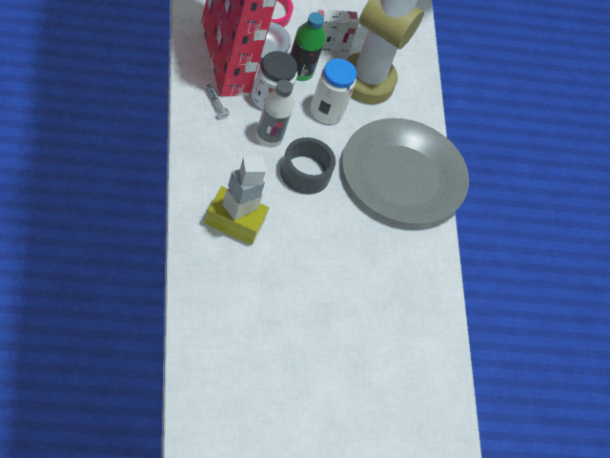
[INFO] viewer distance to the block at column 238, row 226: 8.9 feet
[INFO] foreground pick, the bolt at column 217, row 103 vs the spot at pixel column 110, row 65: the bolt at column 217, row 103
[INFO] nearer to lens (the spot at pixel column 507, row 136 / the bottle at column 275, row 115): the bottle at column 275, row 115
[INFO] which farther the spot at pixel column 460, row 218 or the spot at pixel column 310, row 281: the spot at pixel column 460, row 218
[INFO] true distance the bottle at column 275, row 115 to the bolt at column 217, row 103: 0.5 feet
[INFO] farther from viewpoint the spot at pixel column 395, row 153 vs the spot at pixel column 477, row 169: the spot at pixel column 477, row 169
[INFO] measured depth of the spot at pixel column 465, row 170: 9.6 feet
